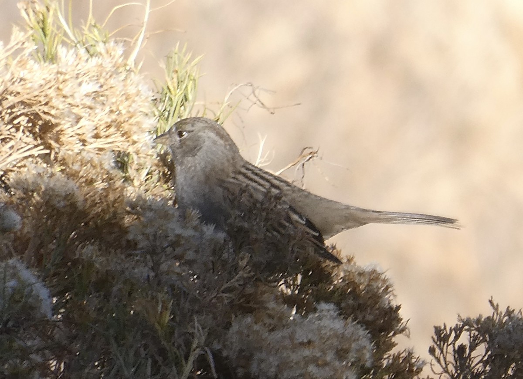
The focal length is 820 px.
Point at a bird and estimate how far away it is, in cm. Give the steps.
Position in the image: (236, 175)
Endpoints: (154, 140), (458, 228)
Span in the image = √((458 − 154)² + (228 − 140)²) = 316 px
True span ≈ 16.0 cm
Distance from the camera = focal length × true span / span in the image = 820 × 16.0 / 316 = 41.5 cm
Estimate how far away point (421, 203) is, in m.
0.53
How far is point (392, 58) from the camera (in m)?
0.53
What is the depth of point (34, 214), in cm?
28.8
